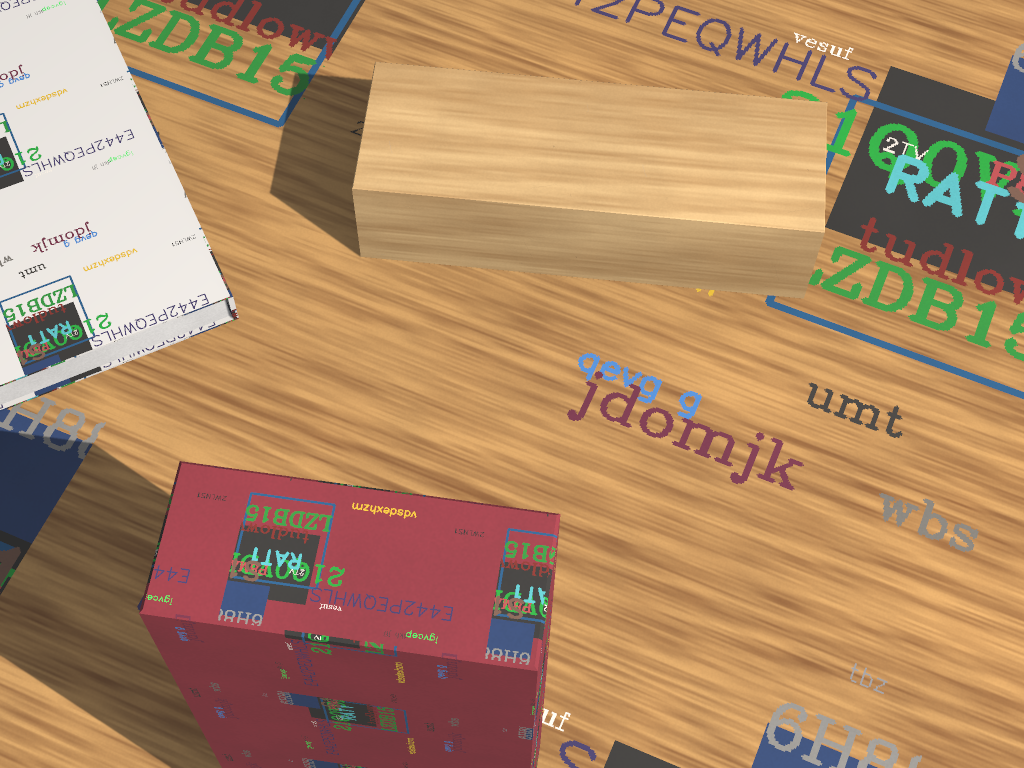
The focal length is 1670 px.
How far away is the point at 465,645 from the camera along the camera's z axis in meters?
0.360

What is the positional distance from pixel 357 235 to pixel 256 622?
292 millimetres

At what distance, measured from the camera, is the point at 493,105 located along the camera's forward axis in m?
0.606

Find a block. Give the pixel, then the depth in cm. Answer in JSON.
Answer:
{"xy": [591, 179], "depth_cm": 59.1}

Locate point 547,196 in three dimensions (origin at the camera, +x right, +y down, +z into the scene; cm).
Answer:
(1.3, -6.6, 58.7)

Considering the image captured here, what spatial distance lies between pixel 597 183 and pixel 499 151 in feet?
0.123

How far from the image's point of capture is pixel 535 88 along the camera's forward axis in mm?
610

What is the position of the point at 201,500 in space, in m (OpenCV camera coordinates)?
(-0.070, 0.026, 0.375)

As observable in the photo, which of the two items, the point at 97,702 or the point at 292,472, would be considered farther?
the point at 292,472

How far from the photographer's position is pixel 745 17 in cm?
68.5

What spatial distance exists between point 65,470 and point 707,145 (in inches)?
10.06

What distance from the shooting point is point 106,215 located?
616 millimetres

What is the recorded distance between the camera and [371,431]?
594 mm

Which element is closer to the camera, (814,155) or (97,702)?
(97,702)

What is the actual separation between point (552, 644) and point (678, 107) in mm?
200

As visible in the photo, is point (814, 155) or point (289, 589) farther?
point (814, 155)

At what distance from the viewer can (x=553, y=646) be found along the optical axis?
1.826ft

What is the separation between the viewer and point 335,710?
0.407 m
